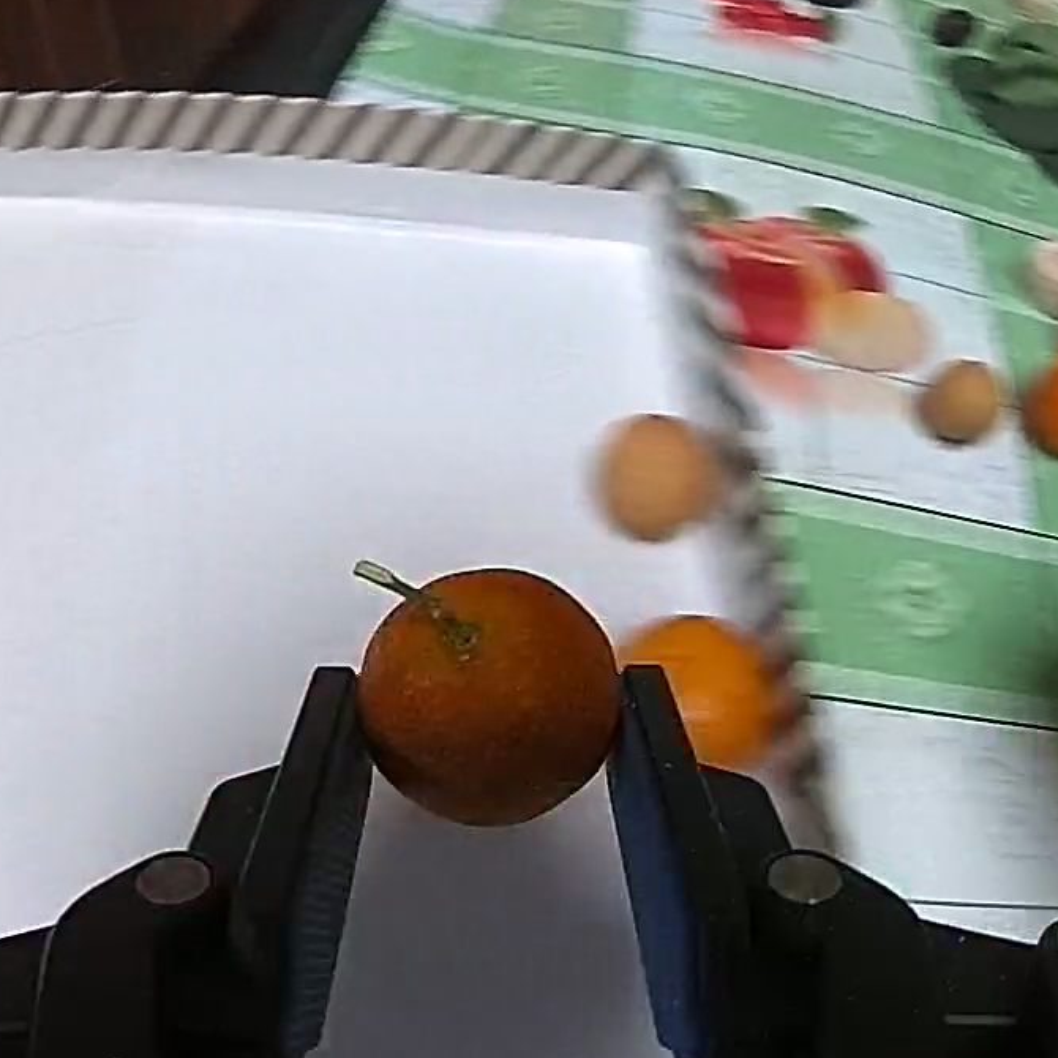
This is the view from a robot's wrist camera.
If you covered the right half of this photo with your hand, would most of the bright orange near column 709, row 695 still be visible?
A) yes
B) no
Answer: B
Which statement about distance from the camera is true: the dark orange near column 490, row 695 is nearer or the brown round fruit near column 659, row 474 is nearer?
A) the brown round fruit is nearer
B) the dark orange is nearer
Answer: B
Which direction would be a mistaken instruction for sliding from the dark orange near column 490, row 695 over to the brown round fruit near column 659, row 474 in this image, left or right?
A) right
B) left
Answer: B
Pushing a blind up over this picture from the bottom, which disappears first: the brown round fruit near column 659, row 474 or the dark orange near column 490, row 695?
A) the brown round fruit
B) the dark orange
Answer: B
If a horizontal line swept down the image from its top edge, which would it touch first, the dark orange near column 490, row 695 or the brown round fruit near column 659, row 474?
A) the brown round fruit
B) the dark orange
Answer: A
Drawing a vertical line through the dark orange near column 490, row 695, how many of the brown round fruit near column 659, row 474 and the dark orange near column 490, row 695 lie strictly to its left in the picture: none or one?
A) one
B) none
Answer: B
